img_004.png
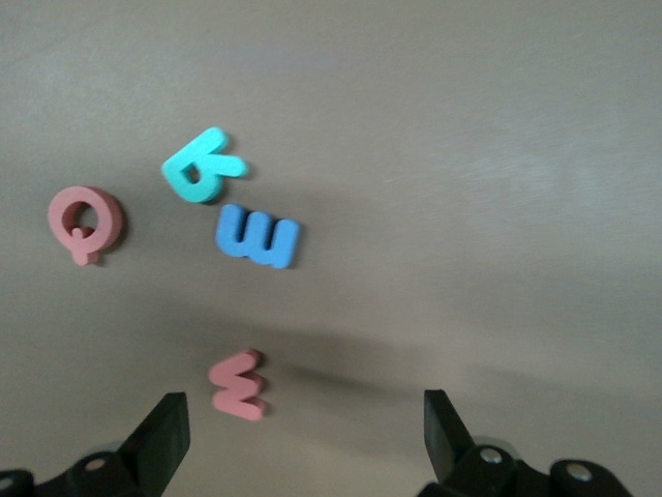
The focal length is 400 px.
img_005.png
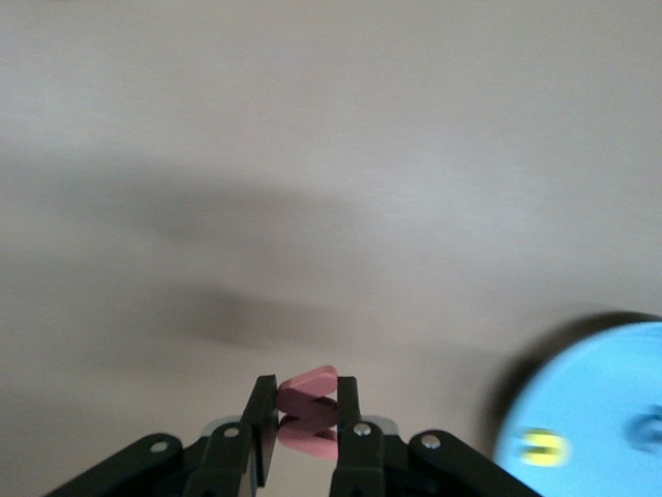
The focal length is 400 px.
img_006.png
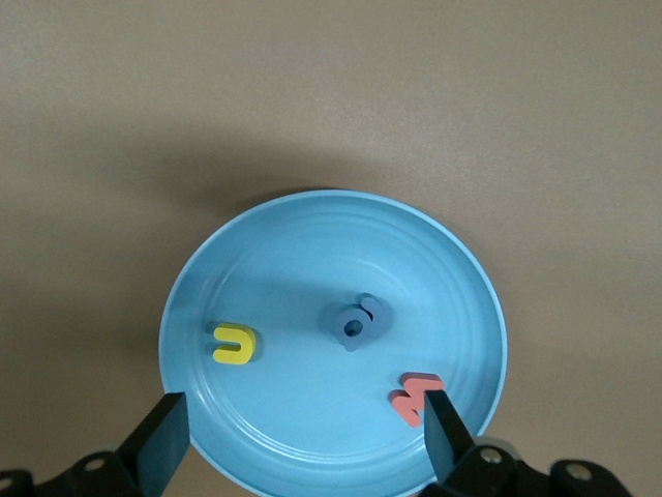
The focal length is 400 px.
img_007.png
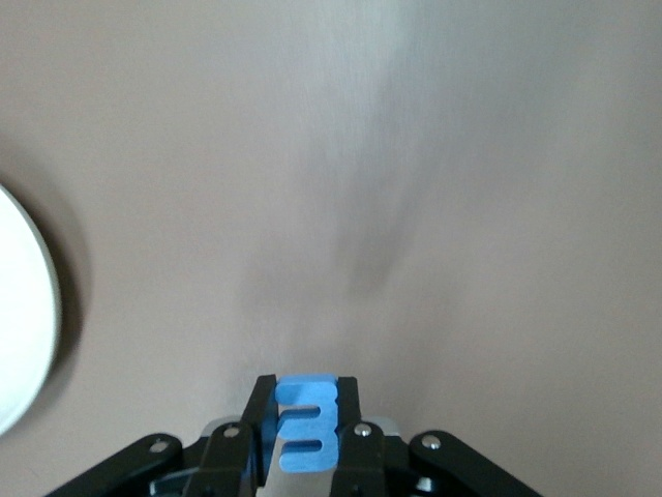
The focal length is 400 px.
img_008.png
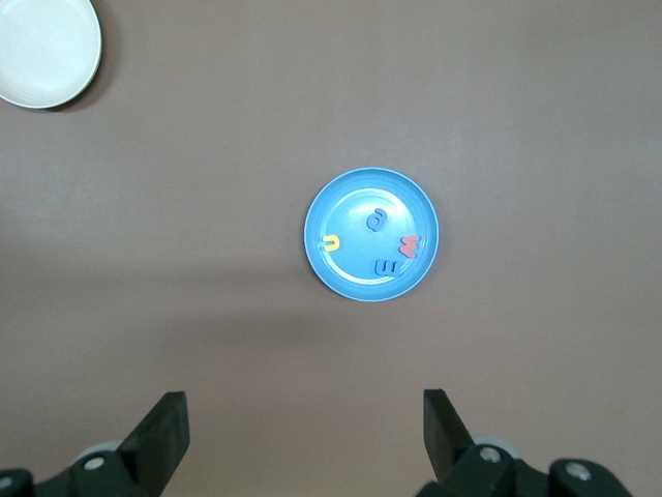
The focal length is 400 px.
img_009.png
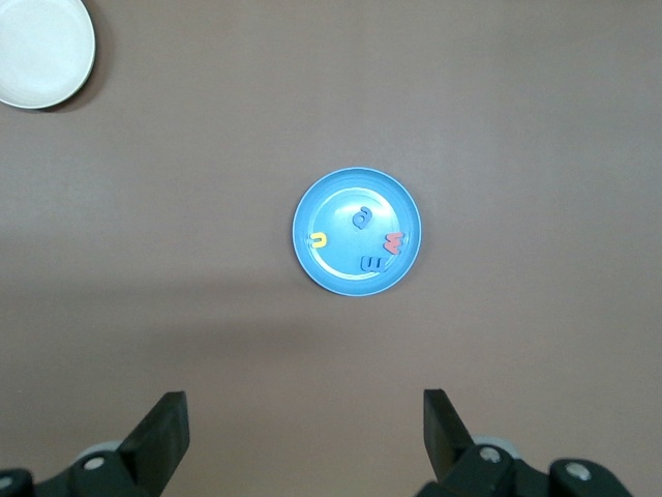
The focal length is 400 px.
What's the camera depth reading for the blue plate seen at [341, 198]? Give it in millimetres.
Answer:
626 mm
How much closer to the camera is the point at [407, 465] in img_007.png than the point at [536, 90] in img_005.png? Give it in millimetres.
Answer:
149 mm
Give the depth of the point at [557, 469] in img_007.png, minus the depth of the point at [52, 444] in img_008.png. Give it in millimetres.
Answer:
-396 mm
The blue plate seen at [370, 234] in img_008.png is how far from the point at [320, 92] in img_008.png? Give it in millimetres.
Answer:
226 mm
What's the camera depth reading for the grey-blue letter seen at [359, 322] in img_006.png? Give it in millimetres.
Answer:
240 mm
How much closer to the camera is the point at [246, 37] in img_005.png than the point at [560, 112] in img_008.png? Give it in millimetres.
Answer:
341 mm
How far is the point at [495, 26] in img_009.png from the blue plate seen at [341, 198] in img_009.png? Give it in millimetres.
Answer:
358 mm
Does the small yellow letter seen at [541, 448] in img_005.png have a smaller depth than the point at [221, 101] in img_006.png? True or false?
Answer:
false
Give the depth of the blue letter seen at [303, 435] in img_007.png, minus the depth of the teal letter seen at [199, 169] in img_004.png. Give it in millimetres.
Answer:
-45 mm
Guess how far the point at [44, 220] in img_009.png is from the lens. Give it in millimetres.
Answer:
633 mm
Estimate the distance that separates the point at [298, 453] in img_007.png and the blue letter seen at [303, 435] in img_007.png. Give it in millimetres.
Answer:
8 mm
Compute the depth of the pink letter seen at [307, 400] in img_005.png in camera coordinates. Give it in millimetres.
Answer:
147 mm
